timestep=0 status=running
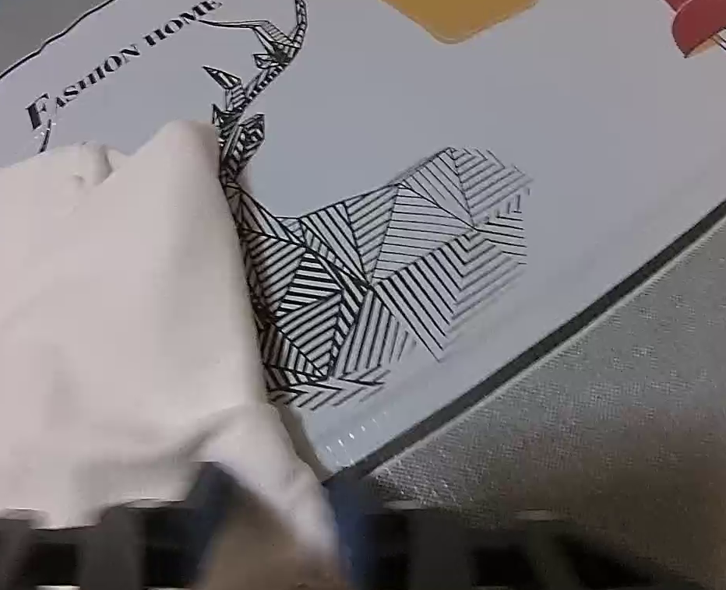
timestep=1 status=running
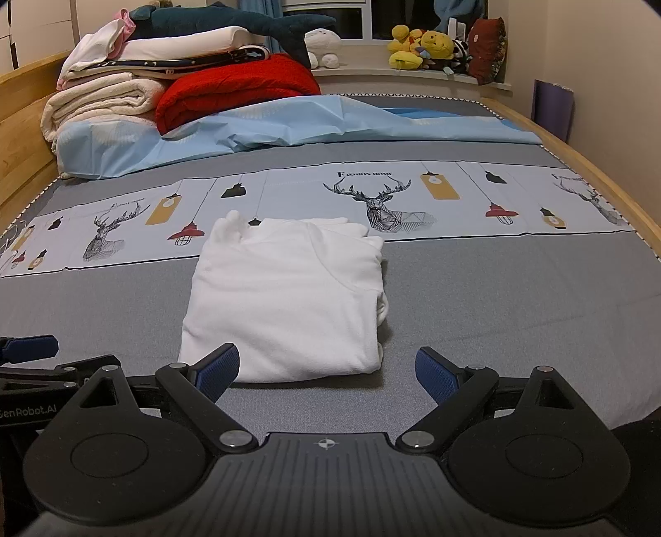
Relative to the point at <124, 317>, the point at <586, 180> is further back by 26.9cm.
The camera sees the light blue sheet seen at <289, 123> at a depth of 84.9cm.
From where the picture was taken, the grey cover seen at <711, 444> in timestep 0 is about 15.5cm away.
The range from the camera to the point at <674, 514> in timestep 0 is 14.9cm.
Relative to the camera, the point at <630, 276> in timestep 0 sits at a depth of 18.5cm.
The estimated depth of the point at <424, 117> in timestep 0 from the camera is 22.8cm.
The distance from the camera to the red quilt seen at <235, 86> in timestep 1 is 79.9cm.
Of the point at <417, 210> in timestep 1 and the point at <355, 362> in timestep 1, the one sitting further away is the point at <417, 210> in timestep 1.
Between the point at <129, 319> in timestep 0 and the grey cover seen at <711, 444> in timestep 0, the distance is 18.5cm.
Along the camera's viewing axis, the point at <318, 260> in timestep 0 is 20.9cm out.
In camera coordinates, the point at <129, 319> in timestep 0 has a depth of 16.7cm.
